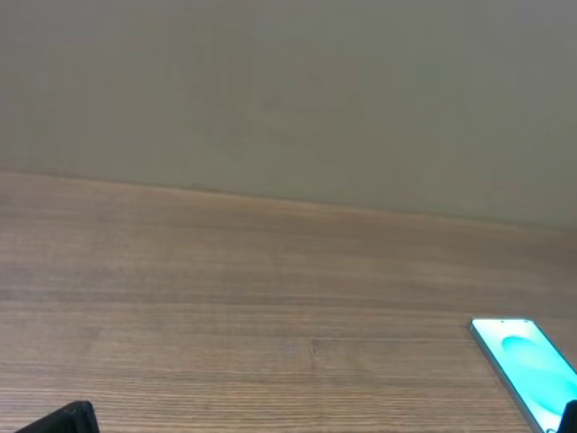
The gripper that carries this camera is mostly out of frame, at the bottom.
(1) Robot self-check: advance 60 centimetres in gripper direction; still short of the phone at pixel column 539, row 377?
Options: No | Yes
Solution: No
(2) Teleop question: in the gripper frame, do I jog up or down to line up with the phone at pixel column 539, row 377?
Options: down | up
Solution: down
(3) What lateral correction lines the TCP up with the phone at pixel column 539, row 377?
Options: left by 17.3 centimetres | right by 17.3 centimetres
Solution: right by 17.3 centimetres
